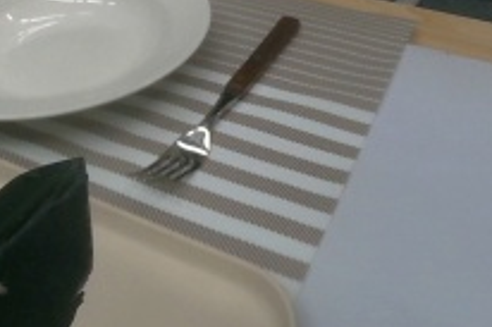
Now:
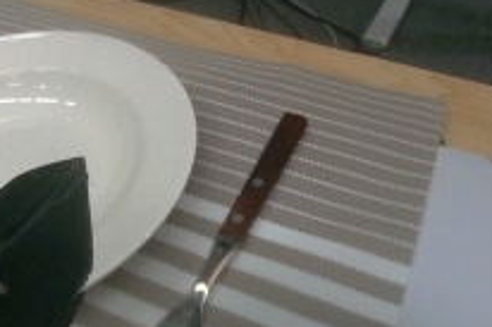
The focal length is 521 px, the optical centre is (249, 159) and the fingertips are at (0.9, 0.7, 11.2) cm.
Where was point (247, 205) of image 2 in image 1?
[249, 70]
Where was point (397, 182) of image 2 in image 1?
[370, 64]
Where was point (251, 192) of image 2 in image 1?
[253, 63]
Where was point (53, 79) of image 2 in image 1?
out of view
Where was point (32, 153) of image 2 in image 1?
[82, 38]
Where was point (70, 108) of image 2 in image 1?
[112, 7]
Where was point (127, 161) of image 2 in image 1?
[154, 38]
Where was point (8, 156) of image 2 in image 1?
[64, 37]
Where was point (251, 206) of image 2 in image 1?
[252, 72]
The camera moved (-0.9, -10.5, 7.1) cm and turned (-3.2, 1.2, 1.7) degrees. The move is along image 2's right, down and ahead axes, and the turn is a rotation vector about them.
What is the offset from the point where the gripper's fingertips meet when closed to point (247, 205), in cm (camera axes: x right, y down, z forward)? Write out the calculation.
In image 1: (249, 70)
Lens distortion: small
With the camera's turn undone = (249, 70) rotated by (3.2, -1.2, -1.7) degrees = (235, 40)
Parallax in y = 40 - 205 = -165 px
Pixels from centre = 40 - 159 = -119 px
Depth = (focal length * move down - pixels from centre * move ahead) / parallax = (521 * (-10.5) - (-119) * 7.1) / (-165) = (-5470.5 - (-844.9)) / (-165) = -4625.6 / (-165) = 28.0 cm
Right of the camera = (x - centre x) * depth / focal length = (247 - 249) * 28.0 / 521 = -0.1 cm
Down from the camera = (y - centre y) * depth / focal length = (205 - 159) * 28.0 / 521 = 2.5 cm
From the fingertips = (right, down, depth) - fingertips = (-0.1, 2.5, 28.0) - (0.9, 0.7, 11.2) = (-1.0, 1.8, 16.8) cm
Between the fingers? no
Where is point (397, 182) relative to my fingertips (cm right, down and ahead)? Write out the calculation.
In image 1: (370, 64)
Lens distortion: small
With the camera's turn undone = (370, 64) rotated by (3.2, -1.2, -1.7) degrees = (357, 31)
Parallax in y = 31 - 182 = -151 px
Pixels from centre = 31 - 159 = -128 px
Depth = (focal length * move down - pixels from centre * move ahead) / parallax = (521 * (-10.5) - (-128) * 7.1) / (-151) = (-5470.5 - (-908.8)) / (-151) = -4561.7 / (-151) = 30.2 cm
Right of the camera = (x - centre x) * depth / focal length = (397 - 249) * 30.2 / 521 = 8.6 cm
Down from the camera = (y - centre y) * depth / focal length = (182 - 159) * 30.2 / 521 = 1.3 cm
From the fingertips = (right, down, depth) - fingertips = (8.6, 1.3, 30.2) - (0.9, 0.7, 11.2) = (7.7, 0.6, 19.0) cm
Between the fingers? no
